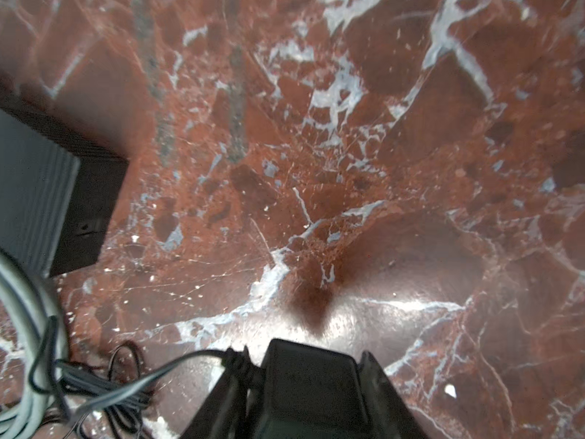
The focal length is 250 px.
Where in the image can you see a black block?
(310, 388)

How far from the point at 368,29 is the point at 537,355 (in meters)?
0.173

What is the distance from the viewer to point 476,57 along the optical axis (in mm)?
108

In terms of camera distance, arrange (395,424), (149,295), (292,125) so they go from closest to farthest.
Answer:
(395,424) < (292,125) < (149,295)

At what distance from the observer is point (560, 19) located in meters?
0.101

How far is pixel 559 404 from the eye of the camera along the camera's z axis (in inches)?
4.87

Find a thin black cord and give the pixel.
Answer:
(185, 361)

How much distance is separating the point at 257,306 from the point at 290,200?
61 millimetres

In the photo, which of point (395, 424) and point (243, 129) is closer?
point (395, 424)

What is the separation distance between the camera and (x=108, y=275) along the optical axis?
6.30 inches

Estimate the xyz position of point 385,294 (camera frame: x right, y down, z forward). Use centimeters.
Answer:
(5.0, 3.8, 13.1)

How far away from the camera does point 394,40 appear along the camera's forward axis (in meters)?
0.113

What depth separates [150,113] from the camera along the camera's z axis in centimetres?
13.9

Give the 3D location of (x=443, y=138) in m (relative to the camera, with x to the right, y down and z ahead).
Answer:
(0.072, -0.036, 0.115)

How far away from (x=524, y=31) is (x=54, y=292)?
0.950 feet

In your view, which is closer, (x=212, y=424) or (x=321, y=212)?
(x=212, y=424)

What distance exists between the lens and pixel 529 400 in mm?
126

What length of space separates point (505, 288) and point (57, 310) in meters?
0.265

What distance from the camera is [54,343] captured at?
161 mm
